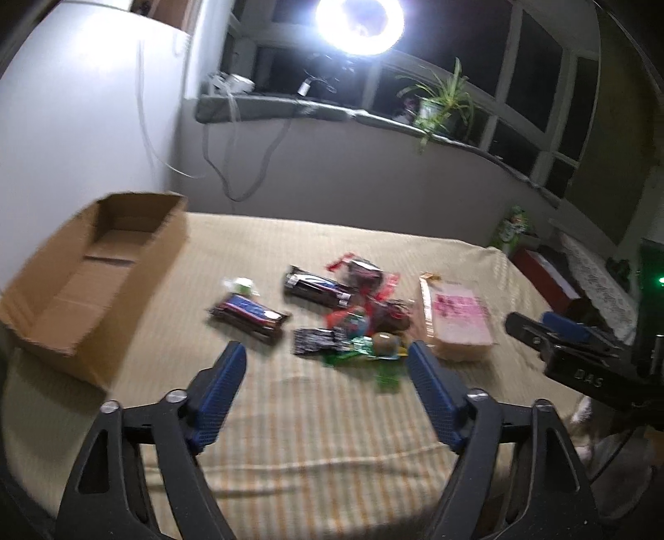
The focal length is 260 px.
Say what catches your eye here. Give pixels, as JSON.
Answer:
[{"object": "ring light", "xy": [358, 25]}, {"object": "open empty cardboard box", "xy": [89, 273]}]

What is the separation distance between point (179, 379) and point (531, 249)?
46.91 inches

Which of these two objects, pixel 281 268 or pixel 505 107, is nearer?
pixel 281 268

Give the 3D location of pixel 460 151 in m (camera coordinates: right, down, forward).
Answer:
(0.427, -0.396, 0.668)

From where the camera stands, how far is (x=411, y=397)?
204 millimetres

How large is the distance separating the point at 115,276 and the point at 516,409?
1.204 ft

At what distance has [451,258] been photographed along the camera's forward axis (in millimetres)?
421

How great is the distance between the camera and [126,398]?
0.141 meters

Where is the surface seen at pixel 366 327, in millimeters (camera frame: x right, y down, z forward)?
(38, 50, 241)

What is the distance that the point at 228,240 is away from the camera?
0.337 m

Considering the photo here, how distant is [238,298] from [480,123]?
1.846 metres

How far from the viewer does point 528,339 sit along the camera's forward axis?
0.459ft

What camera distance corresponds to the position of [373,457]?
0.509 ft

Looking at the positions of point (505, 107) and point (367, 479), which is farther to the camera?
point (505, 107)

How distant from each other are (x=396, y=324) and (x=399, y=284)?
0.100 metres

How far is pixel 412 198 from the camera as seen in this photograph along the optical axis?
0.761 m

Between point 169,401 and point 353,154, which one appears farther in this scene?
point 353,154

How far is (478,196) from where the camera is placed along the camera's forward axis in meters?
0.776
